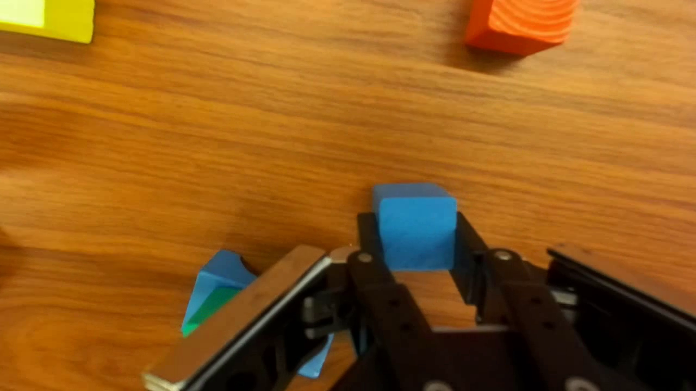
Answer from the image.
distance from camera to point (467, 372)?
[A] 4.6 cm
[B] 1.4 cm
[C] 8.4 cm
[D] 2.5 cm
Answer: C
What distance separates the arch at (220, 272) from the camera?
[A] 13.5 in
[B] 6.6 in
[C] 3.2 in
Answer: B
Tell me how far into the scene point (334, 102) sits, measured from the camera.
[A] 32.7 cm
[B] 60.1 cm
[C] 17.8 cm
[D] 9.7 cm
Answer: C
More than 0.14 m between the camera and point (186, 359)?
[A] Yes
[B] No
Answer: B
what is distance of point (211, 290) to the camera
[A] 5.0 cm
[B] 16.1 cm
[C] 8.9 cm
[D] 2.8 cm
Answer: B
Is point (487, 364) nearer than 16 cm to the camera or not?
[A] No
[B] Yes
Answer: B
